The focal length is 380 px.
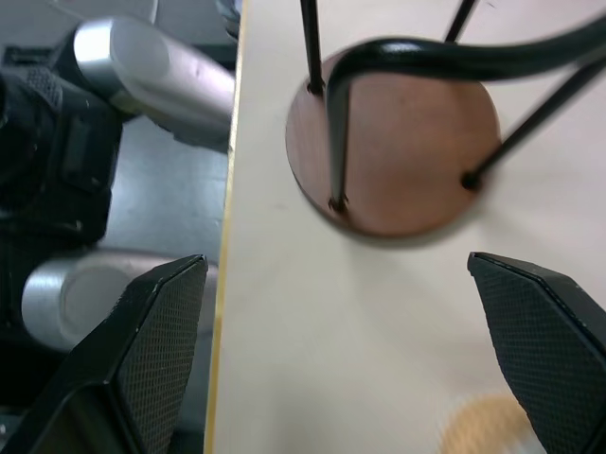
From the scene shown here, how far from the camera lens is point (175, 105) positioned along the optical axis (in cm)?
38.2

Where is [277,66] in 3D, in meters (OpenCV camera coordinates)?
(-0.011, -0.094, 0.216)

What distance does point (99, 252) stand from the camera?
0.32m

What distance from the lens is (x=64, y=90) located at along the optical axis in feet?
0.95

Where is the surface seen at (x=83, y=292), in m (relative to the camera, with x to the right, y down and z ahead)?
(-0.172, 0.052, 0.300)

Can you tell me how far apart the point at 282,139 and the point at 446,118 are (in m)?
0.09

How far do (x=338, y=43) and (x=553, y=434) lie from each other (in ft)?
0.68

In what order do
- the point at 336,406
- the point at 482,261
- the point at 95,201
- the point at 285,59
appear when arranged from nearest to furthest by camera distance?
the point at 482,261, the point at 336,406, the point at 285,59, the point at 95,201

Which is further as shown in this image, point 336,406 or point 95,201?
point 95,201

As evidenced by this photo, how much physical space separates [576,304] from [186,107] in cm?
38.9

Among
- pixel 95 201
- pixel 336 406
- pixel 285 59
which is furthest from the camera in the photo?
pixel 95 201

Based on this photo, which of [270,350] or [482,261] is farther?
[270,350]

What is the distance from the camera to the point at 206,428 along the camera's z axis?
0.595ft

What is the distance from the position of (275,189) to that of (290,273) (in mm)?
46

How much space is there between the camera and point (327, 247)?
0.637ft

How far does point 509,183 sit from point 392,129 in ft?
0.22

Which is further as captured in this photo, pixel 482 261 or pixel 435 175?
pixel 435 175

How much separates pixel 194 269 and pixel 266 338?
4.19 inches

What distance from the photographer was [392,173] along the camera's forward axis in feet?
0.62

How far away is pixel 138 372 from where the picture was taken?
0.06 meters

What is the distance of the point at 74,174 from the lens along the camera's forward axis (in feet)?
0.95

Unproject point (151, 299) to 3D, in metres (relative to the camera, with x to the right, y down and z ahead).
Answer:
(-0.028, 0.013, 0.070)

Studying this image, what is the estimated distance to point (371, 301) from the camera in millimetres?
187
